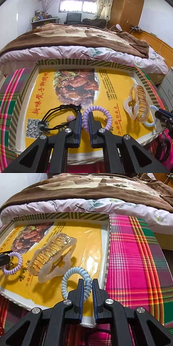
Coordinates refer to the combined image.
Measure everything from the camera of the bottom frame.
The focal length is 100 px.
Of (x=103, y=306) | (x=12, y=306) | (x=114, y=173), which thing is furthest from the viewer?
(x=114, y=173)

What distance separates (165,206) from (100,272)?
76.7cm

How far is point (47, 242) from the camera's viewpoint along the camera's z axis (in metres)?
0.151

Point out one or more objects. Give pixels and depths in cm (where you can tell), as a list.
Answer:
- plaid cloth (134,264): 17.6 cm
- pale blue coil hair tie (69,274)

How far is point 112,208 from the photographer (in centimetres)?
44.4

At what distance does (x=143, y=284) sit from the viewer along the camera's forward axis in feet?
0.497

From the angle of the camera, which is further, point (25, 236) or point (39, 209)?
point (39, 209)

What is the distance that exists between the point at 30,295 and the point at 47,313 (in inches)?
4.22

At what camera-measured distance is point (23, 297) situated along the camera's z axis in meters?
0.143

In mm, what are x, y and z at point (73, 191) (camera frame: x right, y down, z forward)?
(-88, -468, 587)

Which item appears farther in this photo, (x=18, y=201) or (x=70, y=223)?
(x=18, y=201)

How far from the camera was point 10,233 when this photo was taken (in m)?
0.265

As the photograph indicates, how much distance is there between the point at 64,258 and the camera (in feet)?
0.546

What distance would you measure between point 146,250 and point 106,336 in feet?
0.607

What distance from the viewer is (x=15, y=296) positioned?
143mm

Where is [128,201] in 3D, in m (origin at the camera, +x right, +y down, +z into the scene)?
(0.244, -0.336, 0.486)

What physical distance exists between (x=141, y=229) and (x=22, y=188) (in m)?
1.955

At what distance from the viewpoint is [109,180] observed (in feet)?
2.832
